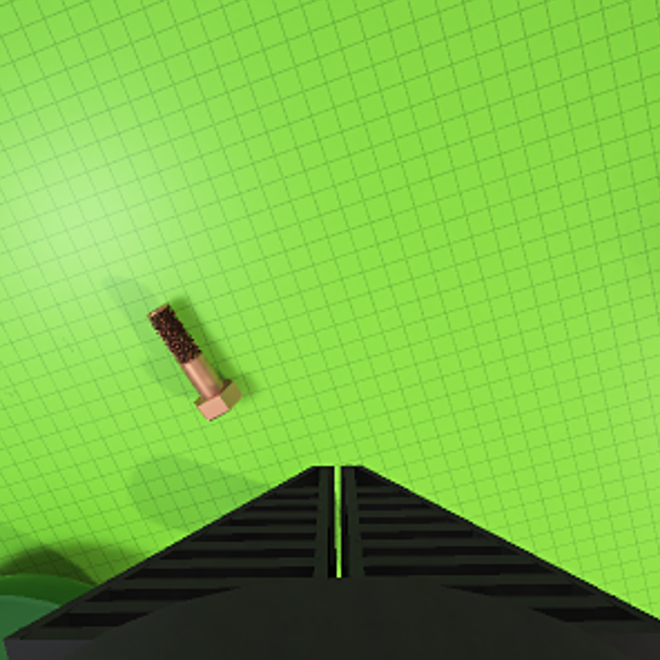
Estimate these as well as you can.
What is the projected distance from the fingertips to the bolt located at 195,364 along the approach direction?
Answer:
5.8 inches
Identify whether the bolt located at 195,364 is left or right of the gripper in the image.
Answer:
Left
